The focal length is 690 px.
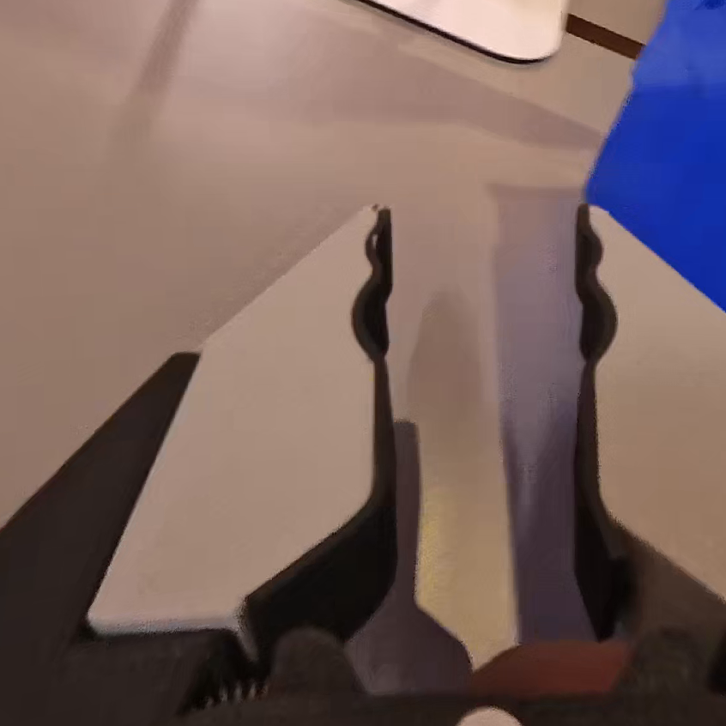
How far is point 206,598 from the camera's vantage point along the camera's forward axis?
0.232 ft

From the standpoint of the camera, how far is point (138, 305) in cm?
19.6

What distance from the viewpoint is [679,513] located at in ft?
0.227

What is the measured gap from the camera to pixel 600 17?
33.3 centimetres

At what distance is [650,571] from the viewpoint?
6.7 centimetres

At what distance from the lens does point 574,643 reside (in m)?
0.170

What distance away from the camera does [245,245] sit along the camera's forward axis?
0.698 ft

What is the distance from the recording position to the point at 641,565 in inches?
2.65
